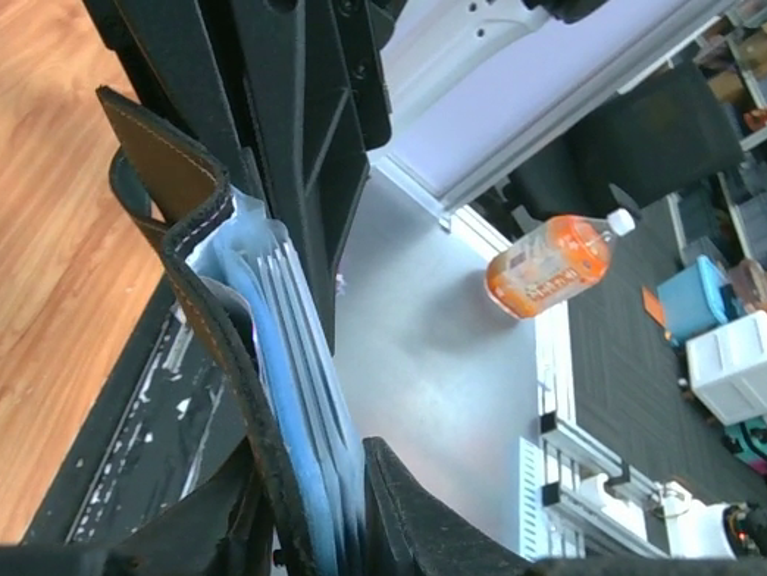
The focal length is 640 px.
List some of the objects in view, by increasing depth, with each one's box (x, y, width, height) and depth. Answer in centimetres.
orange drink bottle: [486, 209, 150, 110], 83.0 cm
black chair: [503, 63, 240, 157], 231.3 cm
light blue suitcase: [655, 256, 78, 89], 379.8 cm
gray storage bin: [680, 237, 47, 32], 448.2 cm

